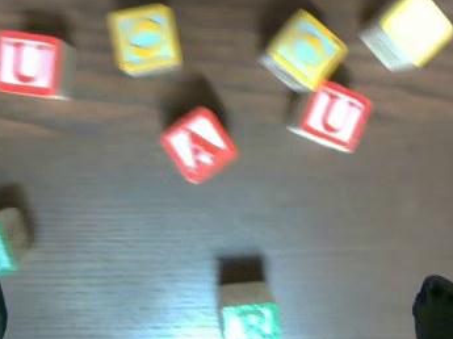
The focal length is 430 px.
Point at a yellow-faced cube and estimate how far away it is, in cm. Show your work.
Pixel: (305, 53)
Endpoints: (279, 32), (327, 75)
Size in pixels = sqrt((327 - 279)^2 + (75 - 32)^2) = 64 px
Physical size ≈ 3.4 cm
Distance from the camera = focal length * physical size / size in pixels = 430 * 3.4 / 64 = 22.8 cm
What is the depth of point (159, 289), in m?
0.259
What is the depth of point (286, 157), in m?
0.257
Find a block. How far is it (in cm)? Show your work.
Pixel: (410, 30)
Endpoints: (386, 8), (430, 58)
Size in pixels = sqrt((430 - 386)^2 + (58 - 8)^2) = 67 px
Physical size ≈ 3.6 cm
Distance from the camera = focal length * physical size / size in pixels = 430 * 3.6 / 67 = 23.1 cm
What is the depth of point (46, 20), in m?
0.242
